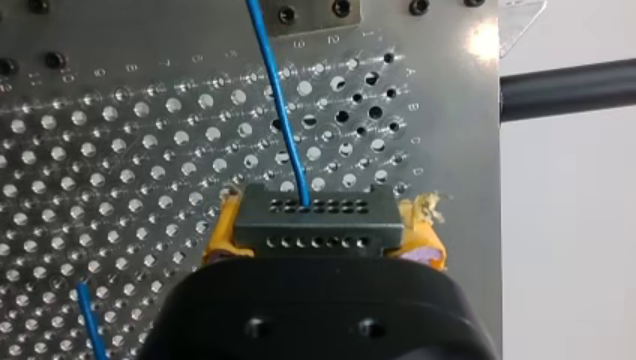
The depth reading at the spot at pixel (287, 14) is 25 cm.
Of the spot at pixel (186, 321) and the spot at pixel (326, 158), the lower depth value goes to the spot at pixel (186, 321).
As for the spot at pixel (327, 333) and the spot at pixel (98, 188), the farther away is the spot at pixel (98, 188).
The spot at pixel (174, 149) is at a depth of 28 cm.
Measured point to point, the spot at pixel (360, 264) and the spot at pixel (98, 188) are 26 cm apart.
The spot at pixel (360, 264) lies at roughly 9 cm from the camera.
